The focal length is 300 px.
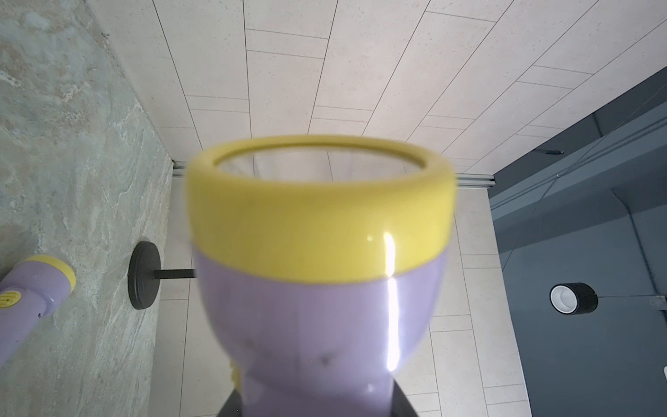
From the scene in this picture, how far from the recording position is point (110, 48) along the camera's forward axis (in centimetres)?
43.2

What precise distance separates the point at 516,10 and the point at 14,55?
600mm

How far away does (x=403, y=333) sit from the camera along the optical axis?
0.209ft

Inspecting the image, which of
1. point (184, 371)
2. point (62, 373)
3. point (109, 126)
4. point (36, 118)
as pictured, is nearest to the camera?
point (36, 118)

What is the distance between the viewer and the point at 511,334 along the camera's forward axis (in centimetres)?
86.3

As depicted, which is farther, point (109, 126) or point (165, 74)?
point (165, 74)

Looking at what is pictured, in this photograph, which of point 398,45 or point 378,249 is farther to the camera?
point 398,45

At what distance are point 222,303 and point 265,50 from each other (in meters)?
0.498

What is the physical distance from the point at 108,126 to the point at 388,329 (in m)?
0.489

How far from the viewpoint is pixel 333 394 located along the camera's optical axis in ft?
0.199

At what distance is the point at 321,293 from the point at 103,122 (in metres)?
0.475

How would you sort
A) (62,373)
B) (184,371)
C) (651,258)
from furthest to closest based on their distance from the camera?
(651,258) > (184,371) > (62,373)

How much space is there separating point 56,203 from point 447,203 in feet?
1.293

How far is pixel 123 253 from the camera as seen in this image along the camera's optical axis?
1.466 feet

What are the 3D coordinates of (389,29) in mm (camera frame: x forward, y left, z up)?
(466, -83, 254)

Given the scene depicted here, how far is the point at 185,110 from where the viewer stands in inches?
22.98

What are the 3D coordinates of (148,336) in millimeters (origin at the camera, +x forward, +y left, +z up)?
(539, 350, -226)

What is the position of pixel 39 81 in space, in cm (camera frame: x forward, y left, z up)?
(27.7, 28.7, 11.7)

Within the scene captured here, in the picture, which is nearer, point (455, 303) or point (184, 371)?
point (184, 371)

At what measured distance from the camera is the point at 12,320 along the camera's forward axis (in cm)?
20.5

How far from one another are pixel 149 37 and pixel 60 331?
15.29 inches

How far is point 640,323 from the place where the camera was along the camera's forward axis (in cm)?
227.4

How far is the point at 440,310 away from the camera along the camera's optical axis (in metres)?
0.824
